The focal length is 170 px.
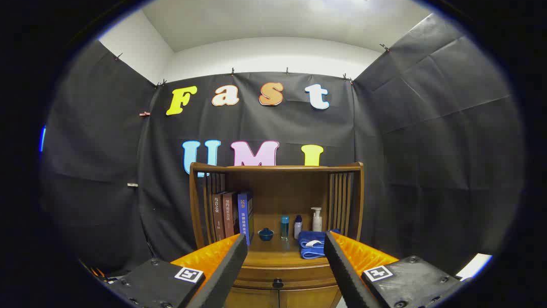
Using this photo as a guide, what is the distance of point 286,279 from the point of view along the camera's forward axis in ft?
1.367

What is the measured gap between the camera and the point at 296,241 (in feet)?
2.116

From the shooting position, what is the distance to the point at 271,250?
1.836 feet

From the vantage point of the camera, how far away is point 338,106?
4.184 feet

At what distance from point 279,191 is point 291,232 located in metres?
0.248

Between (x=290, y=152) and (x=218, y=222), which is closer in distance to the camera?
(x=218, y=222)

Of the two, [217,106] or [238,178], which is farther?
[217,106]

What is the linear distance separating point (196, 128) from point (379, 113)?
140.7 cm

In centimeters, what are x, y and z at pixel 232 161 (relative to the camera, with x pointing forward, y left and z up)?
(117.2, 29.3, -6.2)

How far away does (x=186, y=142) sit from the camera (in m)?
1.196

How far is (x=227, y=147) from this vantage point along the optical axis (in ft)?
3.905

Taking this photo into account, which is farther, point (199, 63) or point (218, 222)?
point (199, 63)

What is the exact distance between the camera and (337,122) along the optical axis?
124.0 cm

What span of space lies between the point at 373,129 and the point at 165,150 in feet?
5.451

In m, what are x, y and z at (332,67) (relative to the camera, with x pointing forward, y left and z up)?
(1.421, -0.584, 1.040)

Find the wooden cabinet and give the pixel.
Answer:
(277, 230)

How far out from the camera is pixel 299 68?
4.619 feet

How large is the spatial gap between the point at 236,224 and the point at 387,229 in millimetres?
937
